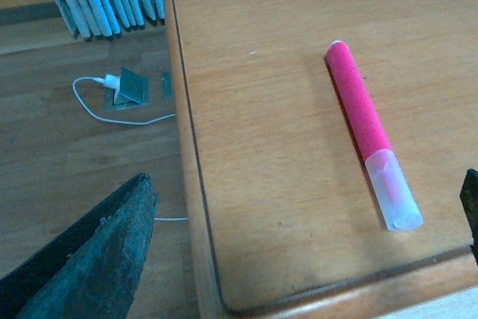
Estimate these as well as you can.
Q1. What's the minimum gripper opening that fits around the pink marker, in cm? Answer in JSON.
A1. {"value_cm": 1.6}

